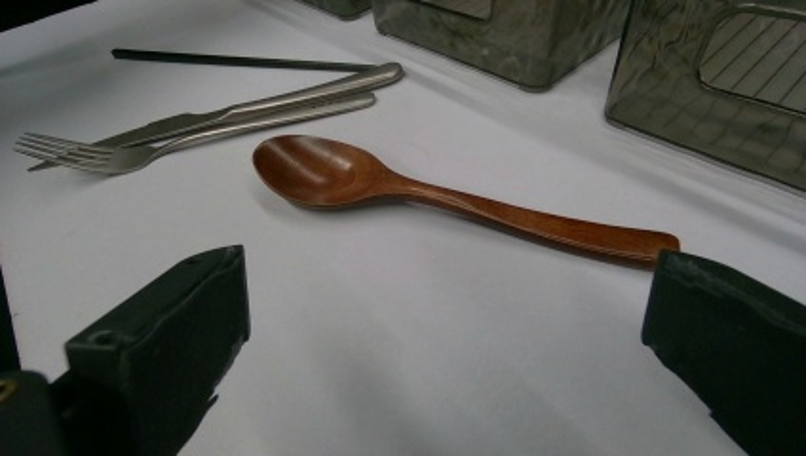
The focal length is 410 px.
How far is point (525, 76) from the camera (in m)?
0.222
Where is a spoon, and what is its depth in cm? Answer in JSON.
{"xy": [326, 175], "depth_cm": 18.6}
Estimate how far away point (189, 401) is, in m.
0.067
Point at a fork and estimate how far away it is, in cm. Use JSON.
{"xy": [95, 158], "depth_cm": 23.5}
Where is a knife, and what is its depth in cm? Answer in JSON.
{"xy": [379, 76], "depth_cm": 25.0}
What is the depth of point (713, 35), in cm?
15.0
